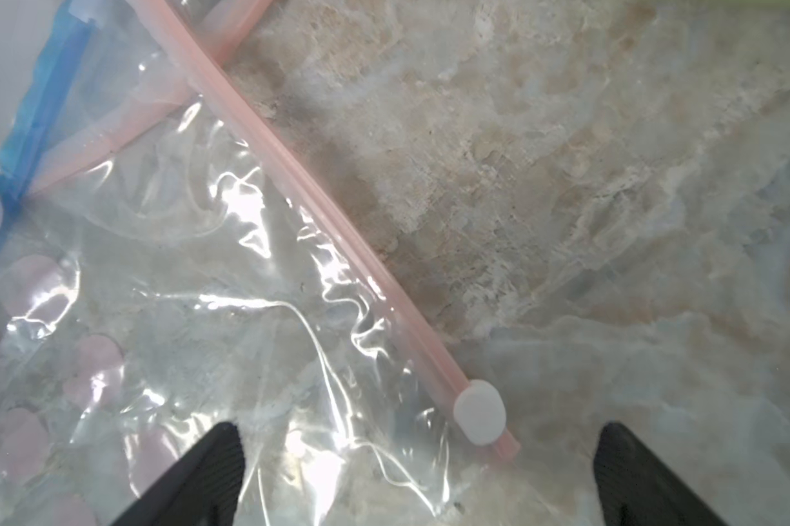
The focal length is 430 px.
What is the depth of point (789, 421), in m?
0.134
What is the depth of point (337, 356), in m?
0.153
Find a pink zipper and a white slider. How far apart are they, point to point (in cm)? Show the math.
Pink zipper: pixel (300, 195), depth ≈ 14.4 cm
White slider: pixel (480, 411), depth ≈ 14.0 cm
Offset in the image plane ≈ 8.8 cm
Depth offset = 14.4 - 14.0 = 0.4 cm
Total distance = √(offset in the image plane² + depth offset²) = √(8.8² + 0.4²) = 8.8 cm
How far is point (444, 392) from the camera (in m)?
0.147
